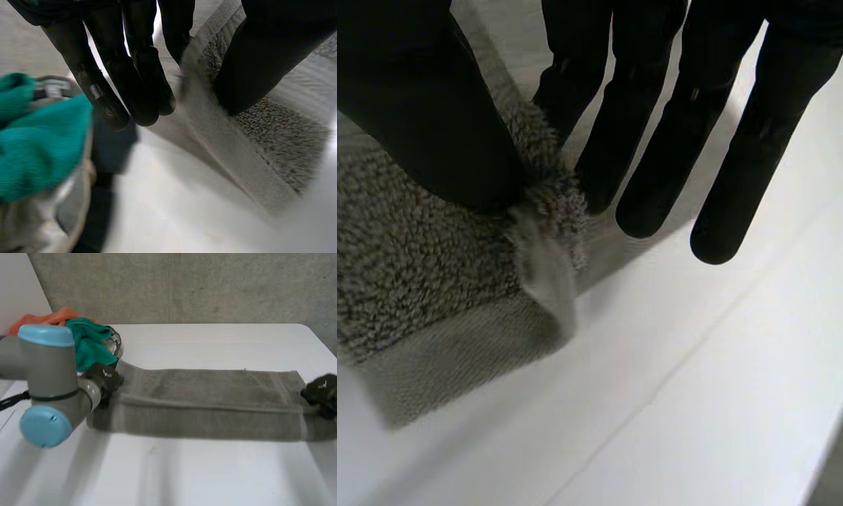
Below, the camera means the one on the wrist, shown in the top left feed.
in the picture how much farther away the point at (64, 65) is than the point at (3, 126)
approximately 12.3 inches
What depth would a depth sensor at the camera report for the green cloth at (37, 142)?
approximately 9.5 inches
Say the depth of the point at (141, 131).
approximately 10.4 inches
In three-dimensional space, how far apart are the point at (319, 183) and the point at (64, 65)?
approximately 25.0 inches
